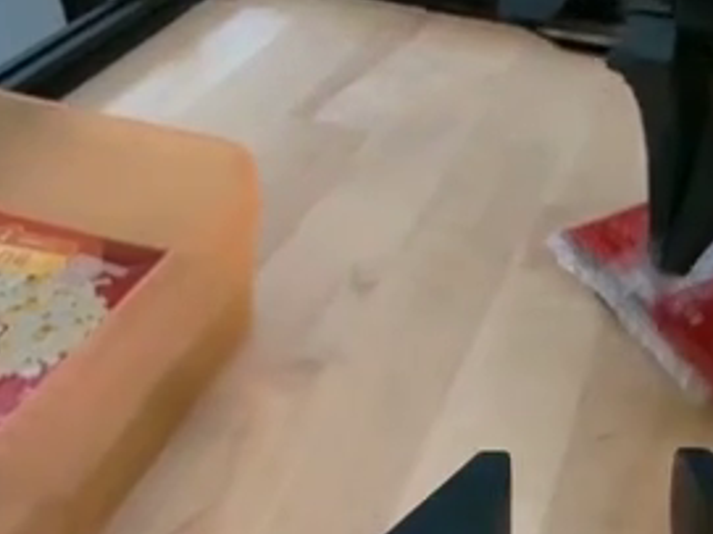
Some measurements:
How far off is the basket wall at (156, 343) from pixel (209, 111) (inches)? No need to be exact.
Answer: 9
Tell me how far into the scene the basket wall at (156, 343) sits, measured from the camera. [inches] No need to be exact.
Answer: 11
what is the distance from camera to pixel (209, 111) minus the distance to pixel (327, 419)
[inches] No need to be exact.
Answer: 7
Which one is farther, camera-wise: pixel (406, 17) or pixel (588, 109)?
Answer: pixel (406, 17)
Compute the norm of the vector from pixel (588, 109) to pixel (406, 17). [inches] No need to be exact.
Answer: 6
